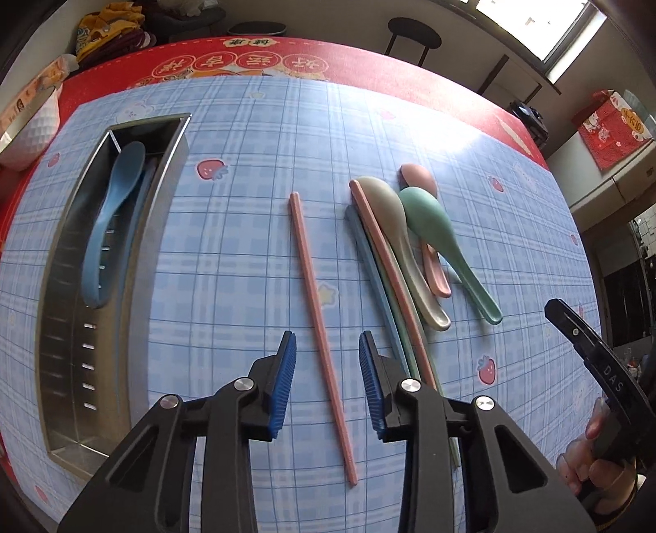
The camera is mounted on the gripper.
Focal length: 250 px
Seen from the camera, the blue spoon located at column 126, row 176 lies at a depth of 15.6 centimetres.
Of the lone pink chopstick located at column 317, row 324 and the beige spoon located at column 399, row 242, the one sitting further away is the beige spoon.
Seen from the camera, the blue stick located at column 371, row 270 lies at a depth of 18.4 centimetres.
In this image, the depth of the blue plaid cloth located at column 246, row 229 is roughly 18.0 centimetres.
The distance from the camera to the green spoon located at column 440, row 242 is 19.7 centimetres.
